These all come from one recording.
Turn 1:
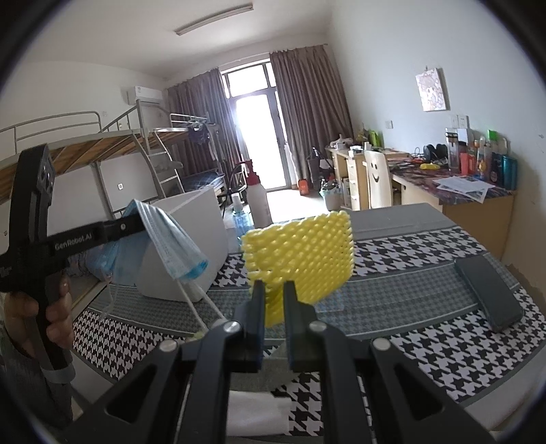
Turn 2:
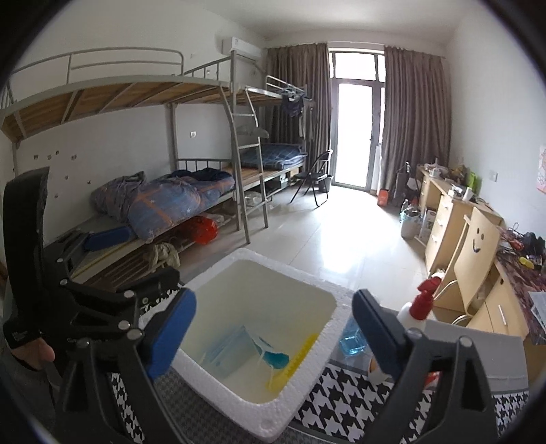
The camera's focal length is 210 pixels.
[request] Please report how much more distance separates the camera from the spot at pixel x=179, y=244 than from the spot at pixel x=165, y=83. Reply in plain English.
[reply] 60.4 centimeters behind.
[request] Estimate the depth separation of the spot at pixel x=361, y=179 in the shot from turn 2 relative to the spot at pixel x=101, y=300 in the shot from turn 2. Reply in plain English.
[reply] 328.4 centimeters behind.
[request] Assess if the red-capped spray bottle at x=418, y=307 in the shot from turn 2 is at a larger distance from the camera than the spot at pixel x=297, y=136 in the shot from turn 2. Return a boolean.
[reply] False
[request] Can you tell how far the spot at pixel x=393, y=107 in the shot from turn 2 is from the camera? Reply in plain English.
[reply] 244.1 centimeters from the camera.
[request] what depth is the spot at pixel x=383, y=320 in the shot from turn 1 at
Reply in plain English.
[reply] Looks like 22.5 centimeters.
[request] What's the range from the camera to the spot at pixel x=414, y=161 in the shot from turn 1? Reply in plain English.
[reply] Somewhere near 101.7 centimeters.
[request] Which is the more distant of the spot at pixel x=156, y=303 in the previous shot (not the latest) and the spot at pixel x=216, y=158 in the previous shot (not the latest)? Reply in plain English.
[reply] The spot at pixel x=216, y=158 in the previous shot (not the latest), I'd say.
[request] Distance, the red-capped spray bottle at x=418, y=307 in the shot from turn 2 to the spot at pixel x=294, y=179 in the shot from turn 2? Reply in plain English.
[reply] Estimated: 326.0 centimeters.
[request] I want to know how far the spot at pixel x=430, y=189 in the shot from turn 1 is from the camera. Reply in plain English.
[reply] Depth: 59.5 centimeters.
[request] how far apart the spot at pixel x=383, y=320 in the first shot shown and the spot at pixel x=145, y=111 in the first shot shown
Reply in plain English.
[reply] It comes to 410.1 centimeters.
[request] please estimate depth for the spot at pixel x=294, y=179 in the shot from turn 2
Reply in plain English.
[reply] About 330.1 centimeters from the camera.
